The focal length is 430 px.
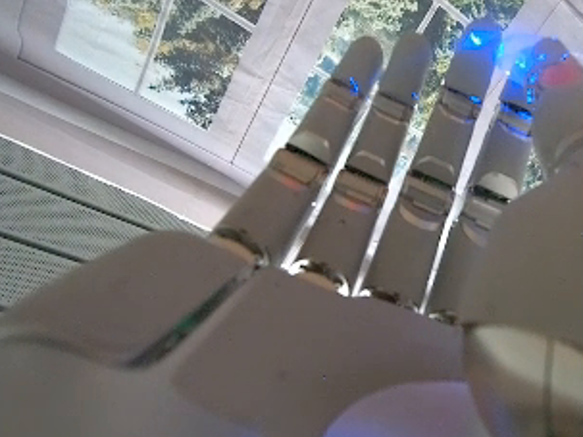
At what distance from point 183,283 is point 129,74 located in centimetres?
77.3

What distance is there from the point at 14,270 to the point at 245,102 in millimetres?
988

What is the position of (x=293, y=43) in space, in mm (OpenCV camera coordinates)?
(8, -255, 695)

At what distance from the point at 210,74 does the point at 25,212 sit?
1.024 m

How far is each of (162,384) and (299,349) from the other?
0.69 inches

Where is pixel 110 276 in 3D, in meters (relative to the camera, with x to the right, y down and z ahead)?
(-0.024, 0.007, 0.075)

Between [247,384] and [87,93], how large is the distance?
32.97 inches

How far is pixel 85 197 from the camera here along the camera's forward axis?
1610mm

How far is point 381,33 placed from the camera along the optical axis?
0.656 meters

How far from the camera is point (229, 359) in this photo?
6.7cm

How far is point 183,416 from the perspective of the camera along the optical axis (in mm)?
61

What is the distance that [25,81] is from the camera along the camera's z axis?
819 mm

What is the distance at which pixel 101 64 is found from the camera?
2.562 ft

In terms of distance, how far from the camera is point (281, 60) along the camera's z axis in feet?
2.352

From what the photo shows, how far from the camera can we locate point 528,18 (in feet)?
1.947

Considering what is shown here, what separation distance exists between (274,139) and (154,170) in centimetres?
21.6

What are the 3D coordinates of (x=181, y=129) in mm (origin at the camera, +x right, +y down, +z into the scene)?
(-172, -143, 827)

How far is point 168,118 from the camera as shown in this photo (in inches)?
32.19
